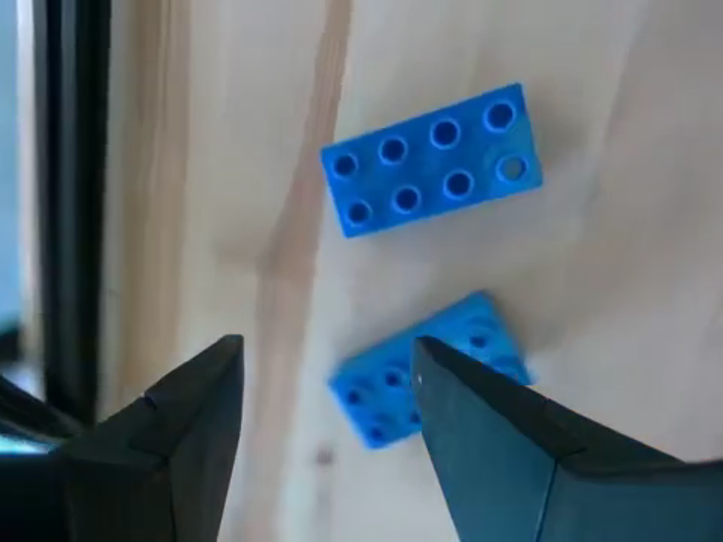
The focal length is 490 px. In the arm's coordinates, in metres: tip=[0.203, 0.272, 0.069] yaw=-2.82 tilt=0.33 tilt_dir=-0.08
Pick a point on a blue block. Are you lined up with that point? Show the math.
Blue block: at (451, 158)
Going straight down, the gripper lands at: (385, 282)
Offset right in the image ~ 0.021 m
Offset up in the image ~ 0.045 m
Image right, in the arm's axes = (cos(yaw), sin(yaw)) = (cos(-2.82), sin(-2.82)) = (-0.949, -0.316)
Image up, in the arm's axes = (-sin(yaw), cos(yaw)) = (0.316, -0.949)
Move = offset right * image right + offset up * image up = 0.021 * (-0.949, -0.316) + 0.045 * (0.316, -0.949) = (-0.006, -0.049) m
Goal = tip + move = (0.203, 0.272) + (-0.006, -0.049) = (0.197, 0.223) m
Length of the move = sqrt((-0.006)**2 + (-0.049)**2) = 0.049 m
Lined up (within 0.02 m)? 0.049 >= 0.02, so no
